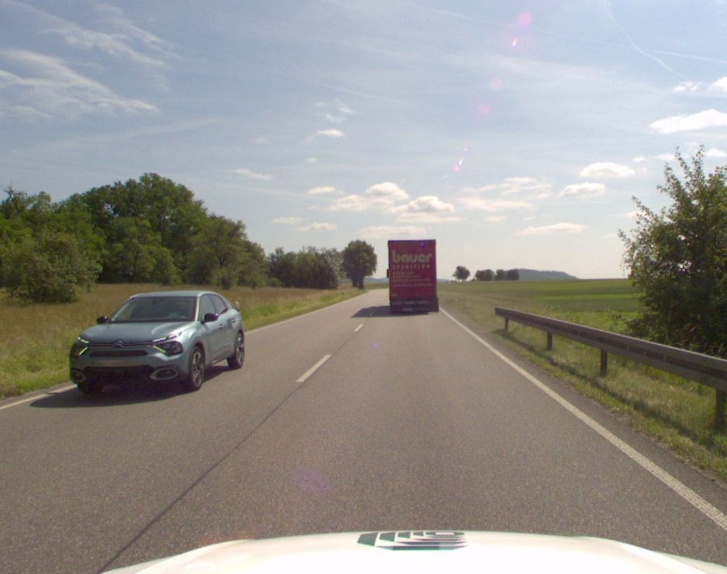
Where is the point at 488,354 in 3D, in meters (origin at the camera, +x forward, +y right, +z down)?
(14.28, 2.81, 1.46)

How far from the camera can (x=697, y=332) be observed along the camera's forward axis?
511 inches

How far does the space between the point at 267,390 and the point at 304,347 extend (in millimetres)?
6922

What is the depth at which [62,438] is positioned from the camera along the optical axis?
717cm

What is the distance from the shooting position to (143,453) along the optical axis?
250 inches

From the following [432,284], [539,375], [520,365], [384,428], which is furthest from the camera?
[432,284]

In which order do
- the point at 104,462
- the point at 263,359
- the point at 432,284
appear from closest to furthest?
the point at 104,462
the point at 263,359
the point at 432,284

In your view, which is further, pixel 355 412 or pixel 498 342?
pixel 498 342

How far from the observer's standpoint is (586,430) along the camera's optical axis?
6583 millimetres

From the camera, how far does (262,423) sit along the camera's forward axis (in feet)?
24.7

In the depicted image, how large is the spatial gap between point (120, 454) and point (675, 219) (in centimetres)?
1220

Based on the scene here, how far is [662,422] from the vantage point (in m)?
6.70

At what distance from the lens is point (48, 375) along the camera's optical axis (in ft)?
40.8

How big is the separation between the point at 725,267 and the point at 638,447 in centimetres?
1061

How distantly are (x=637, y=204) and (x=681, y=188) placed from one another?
330cm

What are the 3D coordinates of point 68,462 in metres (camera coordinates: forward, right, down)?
(6.09, -2.63, 1.56)

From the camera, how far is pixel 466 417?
750cm

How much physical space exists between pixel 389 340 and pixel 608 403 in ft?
34.8

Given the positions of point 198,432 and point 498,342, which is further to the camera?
point 498,342

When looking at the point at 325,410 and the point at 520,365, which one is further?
the point at 520,365

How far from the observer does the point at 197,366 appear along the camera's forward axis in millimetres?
11091

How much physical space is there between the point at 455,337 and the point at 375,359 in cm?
586

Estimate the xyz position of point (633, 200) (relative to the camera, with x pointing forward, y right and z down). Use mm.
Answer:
(14631, 6247, -1968)
